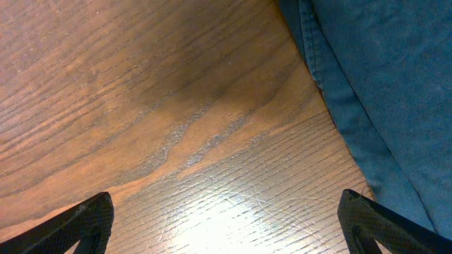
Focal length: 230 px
Operator: Tell me the along-axis distance from the gripper's tips to the navy garment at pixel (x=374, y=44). Answer in m. Round it.
Robot: About 0.09 metres
Operator: Side of the navy garment with respect to the end effector: left or right?
Robot: Right
Operator: Which way in the onboard image, up or down, gets the tool pointing at the navy garment?
Robot: Up
